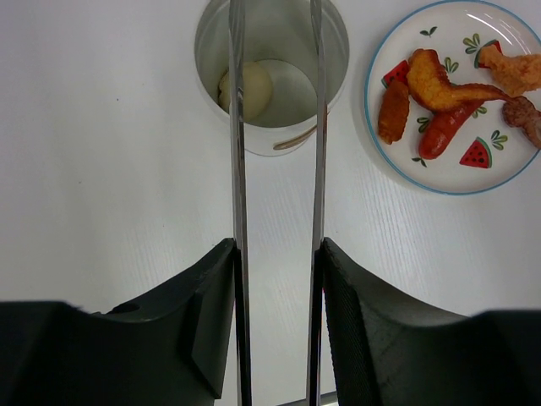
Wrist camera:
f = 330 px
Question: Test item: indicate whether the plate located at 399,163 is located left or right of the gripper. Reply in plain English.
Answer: Compared with the jaws, the plate located at 399,163 is off to the right.

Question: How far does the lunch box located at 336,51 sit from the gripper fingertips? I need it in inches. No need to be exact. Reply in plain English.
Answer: Distance from the claw tips to the lunch box located at 336,51 is estimated at 6in.

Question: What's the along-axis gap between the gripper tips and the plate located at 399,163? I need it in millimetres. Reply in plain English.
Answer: Ignoring sideways offset, the plate located at 399,163 is ahead of the fingertips along the approach axis by 183mm.

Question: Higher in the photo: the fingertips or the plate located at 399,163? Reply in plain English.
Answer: In the photo, the plate located at 399,163 appears higher than the fingertips.

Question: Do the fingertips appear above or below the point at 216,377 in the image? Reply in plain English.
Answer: The fingertips appear above the point at 216,377 in the image.

